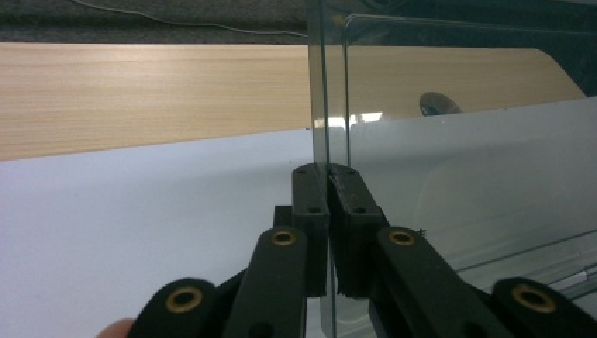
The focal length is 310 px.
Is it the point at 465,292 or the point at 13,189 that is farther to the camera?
the point at 13,189

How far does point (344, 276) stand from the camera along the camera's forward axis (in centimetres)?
8.1

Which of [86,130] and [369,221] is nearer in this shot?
[369,221]

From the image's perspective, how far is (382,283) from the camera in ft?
0.228

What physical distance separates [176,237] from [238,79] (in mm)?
133

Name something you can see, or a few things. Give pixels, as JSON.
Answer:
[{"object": "lid", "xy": [456, 161]}]

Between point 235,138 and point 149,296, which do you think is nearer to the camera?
point 149,296

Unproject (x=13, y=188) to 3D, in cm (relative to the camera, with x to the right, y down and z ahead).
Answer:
(-12.9, 0.8, 13.7)

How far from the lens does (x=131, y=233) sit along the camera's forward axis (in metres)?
0.143

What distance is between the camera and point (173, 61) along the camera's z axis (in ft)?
0.733

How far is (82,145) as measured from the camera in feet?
0.578

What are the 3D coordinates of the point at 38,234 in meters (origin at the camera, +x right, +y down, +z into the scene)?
(-0.113, 0.028, 0.132)

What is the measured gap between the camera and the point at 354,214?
7.7 centimetres

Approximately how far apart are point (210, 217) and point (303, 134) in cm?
7.9

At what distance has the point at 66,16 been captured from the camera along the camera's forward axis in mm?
1001

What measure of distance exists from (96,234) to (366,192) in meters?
0.125

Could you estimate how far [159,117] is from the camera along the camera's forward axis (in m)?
0.199
